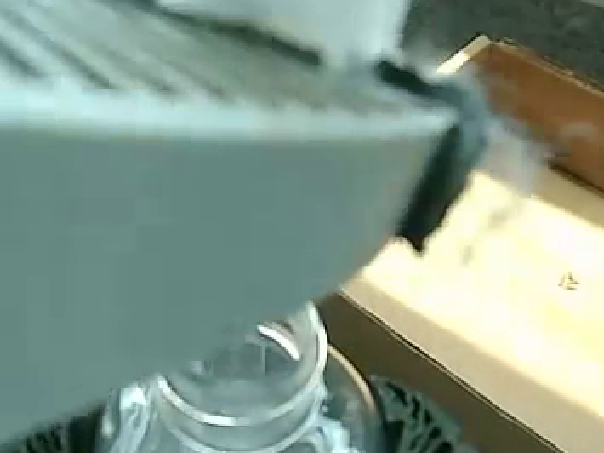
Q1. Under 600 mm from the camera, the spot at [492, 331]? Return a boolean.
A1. true

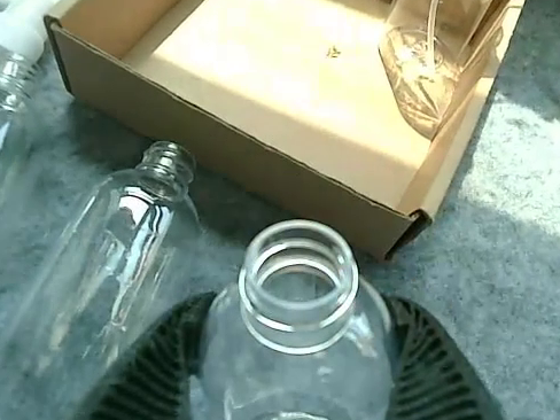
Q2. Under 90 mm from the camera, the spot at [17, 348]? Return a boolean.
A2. false

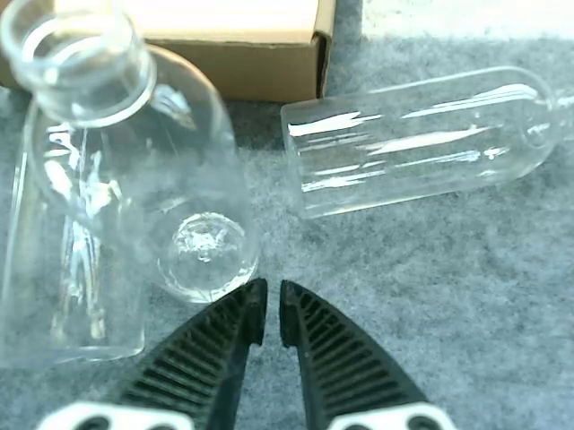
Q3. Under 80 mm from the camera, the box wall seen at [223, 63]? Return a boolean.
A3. false

